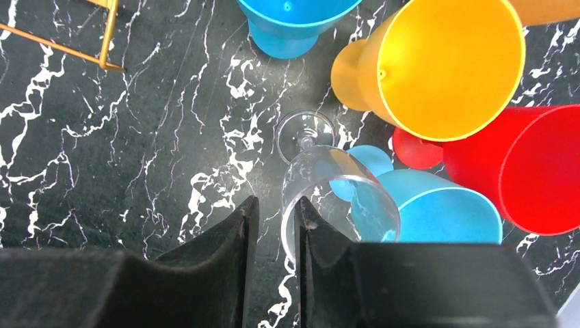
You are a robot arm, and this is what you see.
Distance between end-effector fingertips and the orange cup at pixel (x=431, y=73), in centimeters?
Measured at the fingertips, my distance to the orange cup at pixel (x=431, y=73) is 17.5 cm.
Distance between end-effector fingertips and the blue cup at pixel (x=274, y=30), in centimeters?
Measured at the fingertips, my distance to the blue cup at pixel (x=274, y=30) is 9.7 cm.
